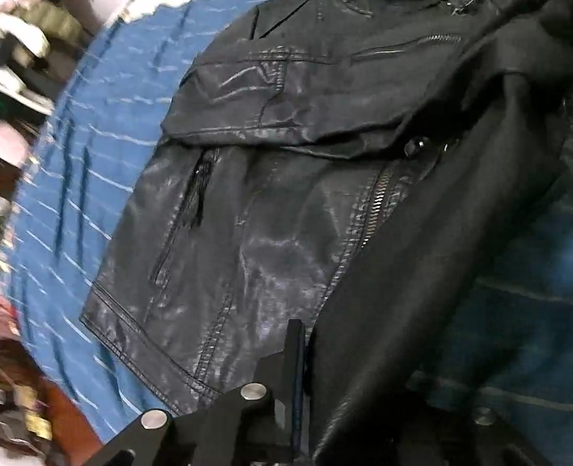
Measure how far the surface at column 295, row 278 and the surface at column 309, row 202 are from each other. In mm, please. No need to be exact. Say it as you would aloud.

fifty-one millimetres

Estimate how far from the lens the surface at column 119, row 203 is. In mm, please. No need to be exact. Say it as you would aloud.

three hundred fifty-four millimetres

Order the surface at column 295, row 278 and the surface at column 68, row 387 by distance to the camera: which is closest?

the surface at column 295, row 278

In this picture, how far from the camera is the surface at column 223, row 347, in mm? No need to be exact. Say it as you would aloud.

two hundred fourteen millimetres

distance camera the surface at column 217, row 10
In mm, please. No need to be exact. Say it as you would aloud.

four hundred twelve millimetres

